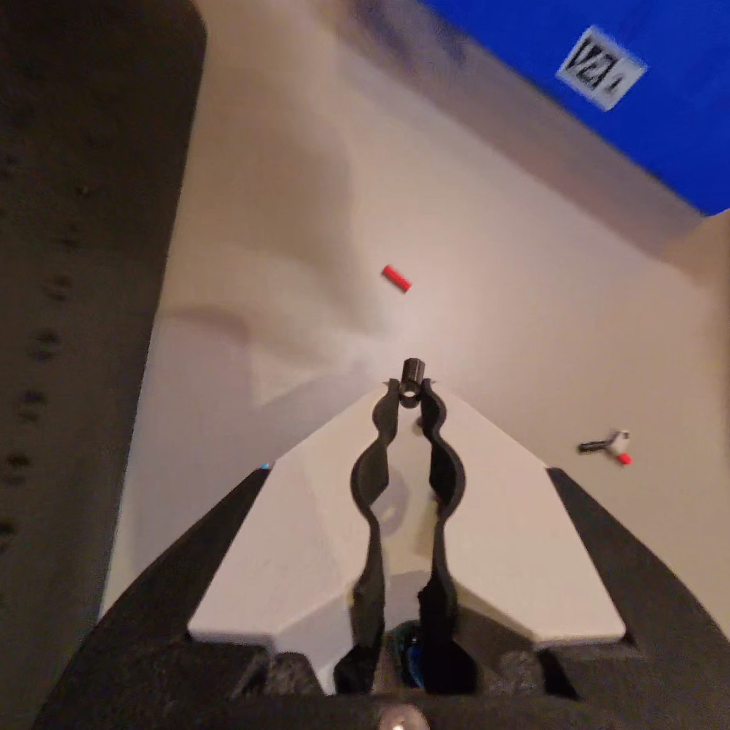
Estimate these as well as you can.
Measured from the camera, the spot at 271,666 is 5.6 centimeters away.
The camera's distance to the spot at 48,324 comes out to 17.3 centimeters.
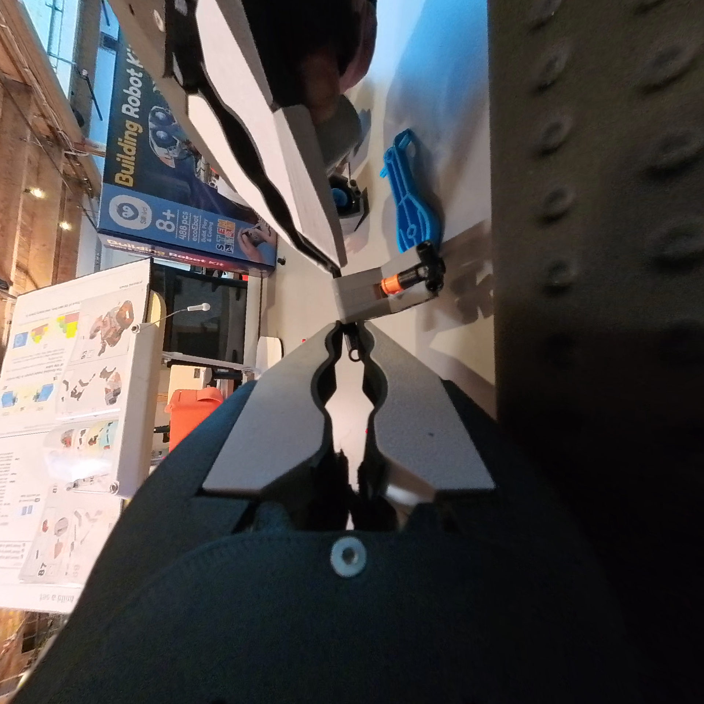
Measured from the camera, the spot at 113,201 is 37.3 centimeters away.
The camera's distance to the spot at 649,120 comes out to 7.2 centimeters.
